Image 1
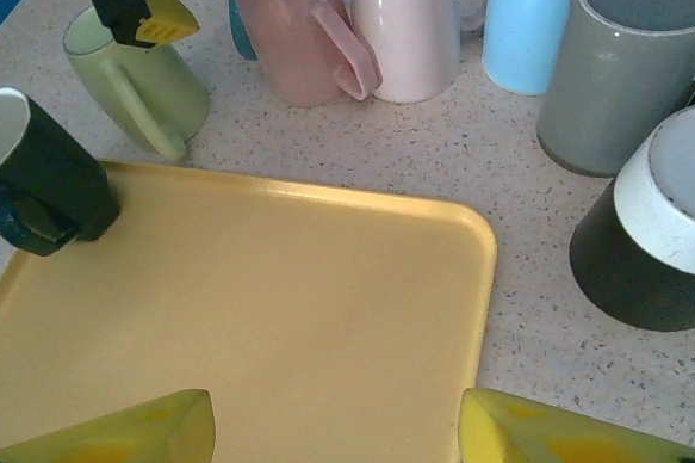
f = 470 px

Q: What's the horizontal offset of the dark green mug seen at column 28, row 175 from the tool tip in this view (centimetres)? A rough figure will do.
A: 20 to the left
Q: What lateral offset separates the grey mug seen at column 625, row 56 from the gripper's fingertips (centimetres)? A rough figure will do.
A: 14 to the right
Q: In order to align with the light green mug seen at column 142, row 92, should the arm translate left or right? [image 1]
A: left
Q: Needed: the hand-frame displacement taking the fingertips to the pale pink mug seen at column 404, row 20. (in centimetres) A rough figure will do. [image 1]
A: 5 to the right, then 7 up, then 27 forward
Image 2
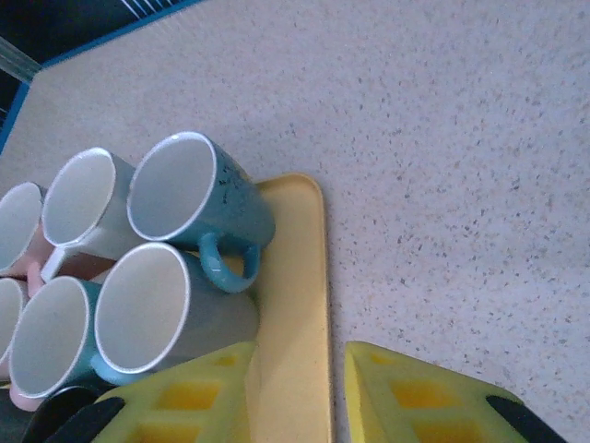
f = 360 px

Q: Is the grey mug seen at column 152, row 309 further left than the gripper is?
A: yes
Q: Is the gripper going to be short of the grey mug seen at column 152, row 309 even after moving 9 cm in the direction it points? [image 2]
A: yes
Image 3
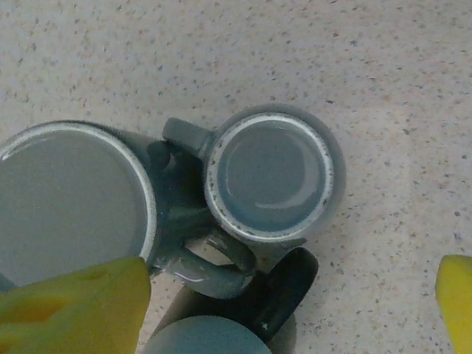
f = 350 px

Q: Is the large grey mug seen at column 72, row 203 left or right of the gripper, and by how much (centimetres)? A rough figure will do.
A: 9 to the left
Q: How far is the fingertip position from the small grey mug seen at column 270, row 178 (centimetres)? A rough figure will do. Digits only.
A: 6
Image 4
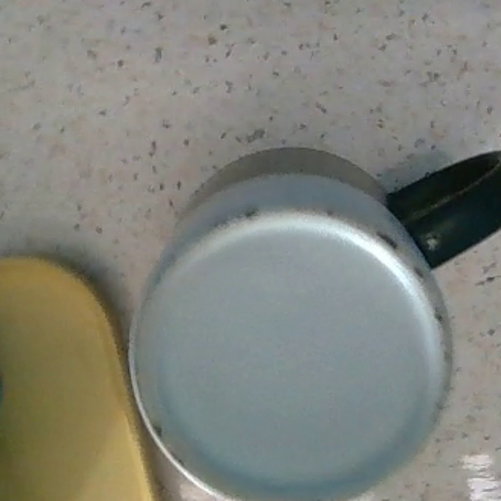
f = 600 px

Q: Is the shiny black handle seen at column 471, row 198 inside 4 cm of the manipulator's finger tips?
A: no
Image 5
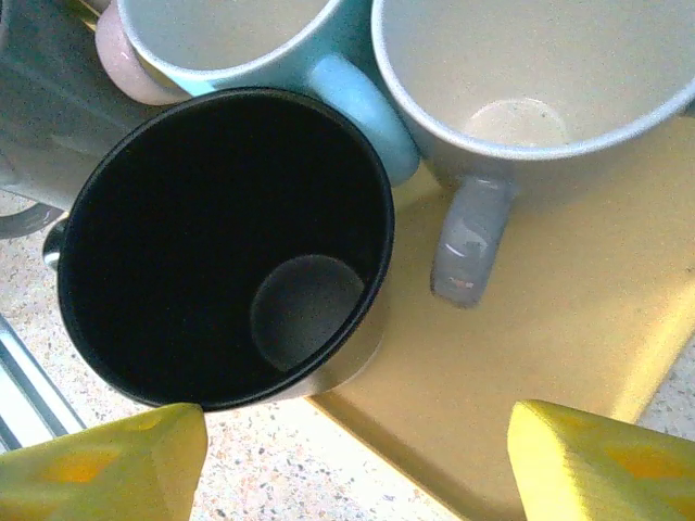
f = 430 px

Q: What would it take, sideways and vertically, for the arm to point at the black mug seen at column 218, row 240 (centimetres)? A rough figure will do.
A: 5 to the left, then 1 up
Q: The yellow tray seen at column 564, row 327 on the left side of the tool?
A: no
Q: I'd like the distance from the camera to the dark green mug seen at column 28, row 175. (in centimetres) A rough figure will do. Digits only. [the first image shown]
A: 30
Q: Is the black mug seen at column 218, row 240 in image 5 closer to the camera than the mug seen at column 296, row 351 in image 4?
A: no
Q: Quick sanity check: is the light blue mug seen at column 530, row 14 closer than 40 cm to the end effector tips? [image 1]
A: yes
